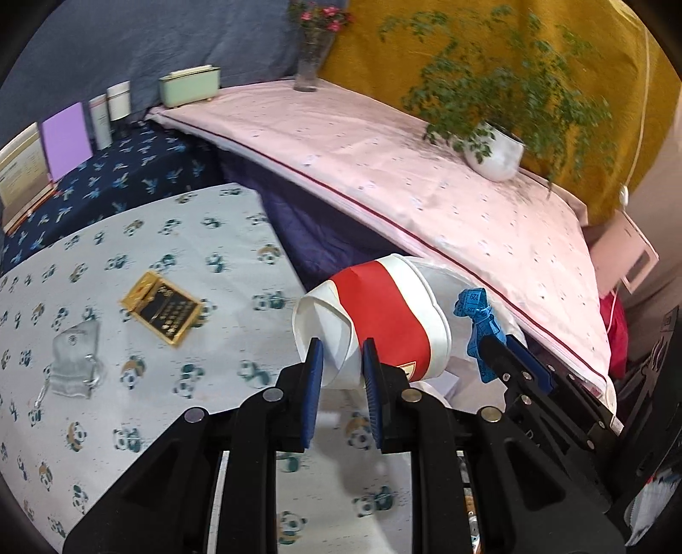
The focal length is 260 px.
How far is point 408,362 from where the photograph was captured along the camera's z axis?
130 mm

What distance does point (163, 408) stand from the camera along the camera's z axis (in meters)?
0.17

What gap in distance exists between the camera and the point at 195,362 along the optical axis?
211 millimetres

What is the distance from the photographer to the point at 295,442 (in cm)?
6.3

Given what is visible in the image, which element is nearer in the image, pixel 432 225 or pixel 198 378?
pixel 198 378

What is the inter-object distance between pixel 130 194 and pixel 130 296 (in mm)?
430

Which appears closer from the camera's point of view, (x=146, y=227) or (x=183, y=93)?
(x=146, y=227)

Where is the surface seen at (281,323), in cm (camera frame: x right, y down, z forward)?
(-6.1, 4.7, 25.8)

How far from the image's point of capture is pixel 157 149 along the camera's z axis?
51.5cm

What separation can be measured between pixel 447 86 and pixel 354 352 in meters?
0.61

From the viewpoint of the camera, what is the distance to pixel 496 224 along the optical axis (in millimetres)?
423

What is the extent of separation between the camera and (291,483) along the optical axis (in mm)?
162

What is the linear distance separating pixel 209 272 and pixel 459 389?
39.5cm

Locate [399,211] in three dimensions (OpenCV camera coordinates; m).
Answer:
(0.081, -0.092, 0.356)

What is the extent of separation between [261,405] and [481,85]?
731mm

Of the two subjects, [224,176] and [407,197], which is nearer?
[407,197]

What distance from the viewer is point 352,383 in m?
0.12

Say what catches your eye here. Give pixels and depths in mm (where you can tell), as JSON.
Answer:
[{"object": "grey pouch", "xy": [76, 362]}, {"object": "panda-print table", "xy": [170, 264], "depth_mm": 271}, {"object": "tape", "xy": [475, 318], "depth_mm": 161}]
